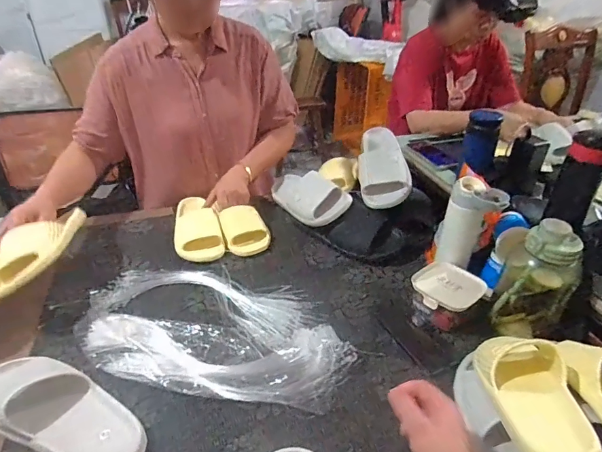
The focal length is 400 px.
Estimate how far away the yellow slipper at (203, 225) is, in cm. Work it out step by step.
Edge pixels: (199, 197), (199, 262)
Physical size parallel to the image plane ~ 15.1 cm
Size in pixels = 262 - 197 = 65 px
Distance from the camera = focal length * physical size / size in pixels = 400 * 15.1 / 65 = 92.9 cm
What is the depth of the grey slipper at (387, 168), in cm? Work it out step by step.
Edge pixels: (375, 127), (390, 208)
Physical size parallel to the image plane ~ 19.4 cm
Size in pixels = sqrt((390 - 375)**2 + (208 - 127)**2) = 82 px
Distance from the camera = focal length * physical size / size in pixels = 400 * 19.4 / 82 = 94.6 cm
